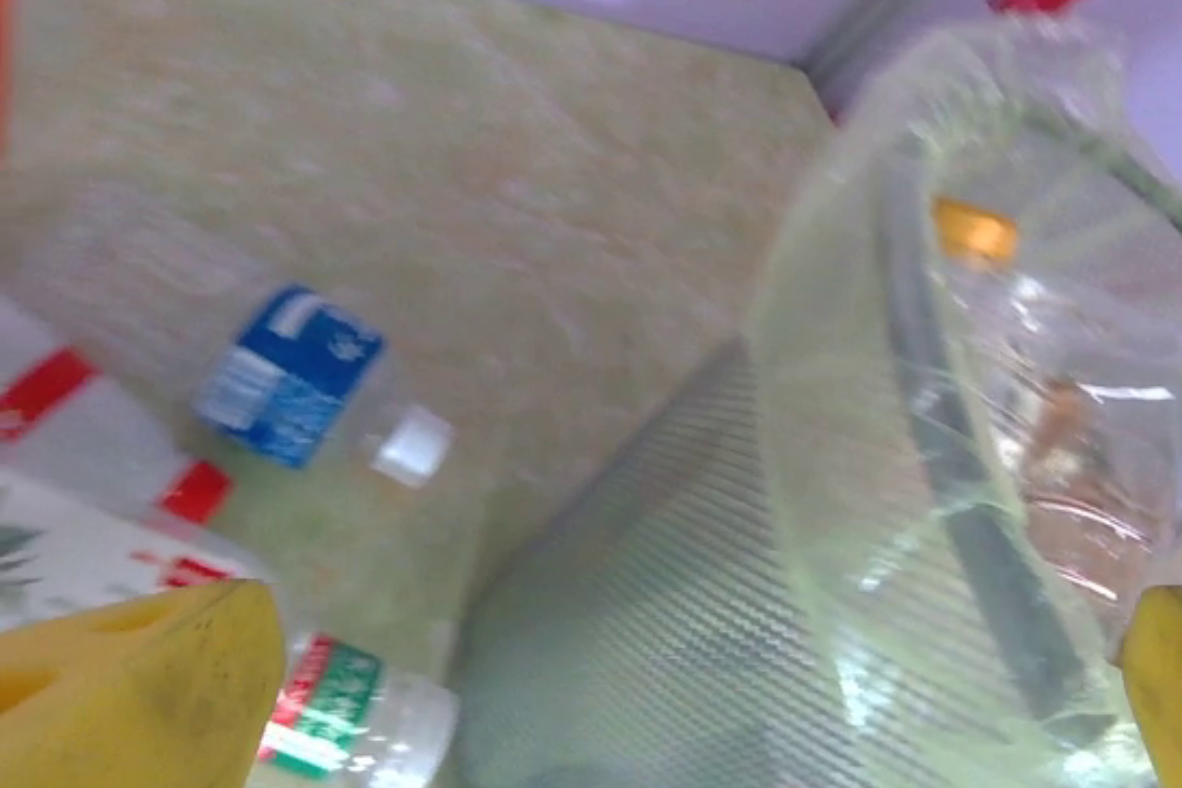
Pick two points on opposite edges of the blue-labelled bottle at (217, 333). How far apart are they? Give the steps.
Physical size ≈ 18.6 cm
Endpoints: (42, 238), (442, 457)
Apparent size = √((442 − 42)² + (457 − 238)²) = 456 px
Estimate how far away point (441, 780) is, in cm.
31.7
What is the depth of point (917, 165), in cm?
18.0
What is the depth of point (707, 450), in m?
0.240
